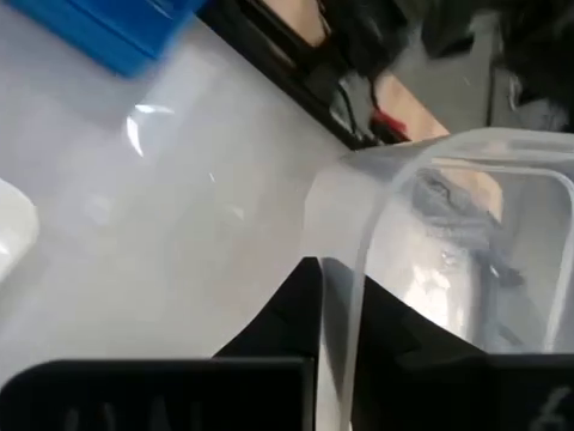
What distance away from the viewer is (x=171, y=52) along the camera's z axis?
15.01 inches

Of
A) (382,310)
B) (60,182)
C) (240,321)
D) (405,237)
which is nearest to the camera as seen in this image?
(382,310)

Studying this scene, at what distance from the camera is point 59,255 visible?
0.276m

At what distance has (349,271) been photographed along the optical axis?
0.279 feet

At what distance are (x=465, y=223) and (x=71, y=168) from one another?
0.914 feet

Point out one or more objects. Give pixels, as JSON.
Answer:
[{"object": "clear container", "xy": [477, 229]}]

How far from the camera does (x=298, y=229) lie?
0.401m

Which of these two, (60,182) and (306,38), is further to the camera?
(306,38)

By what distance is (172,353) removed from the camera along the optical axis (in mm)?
298

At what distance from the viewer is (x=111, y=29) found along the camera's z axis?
0.282 meters

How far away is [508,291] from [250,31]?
1.242 ft

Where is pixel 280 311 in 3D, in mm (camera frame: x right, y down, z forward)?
(-1, 18, 73)

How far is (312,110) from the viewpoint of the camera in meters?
0.457

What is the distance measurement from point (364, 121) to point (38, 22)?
339 millimetres

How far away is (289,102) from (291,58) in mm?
51

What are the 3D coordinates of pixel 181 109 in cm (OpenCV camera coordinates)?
(-9.9, -10.0, 36.7)

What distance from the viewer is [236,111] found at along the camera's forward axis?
403 millimetres

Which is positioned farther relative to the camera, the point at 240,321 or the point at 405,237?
the point at 240,321
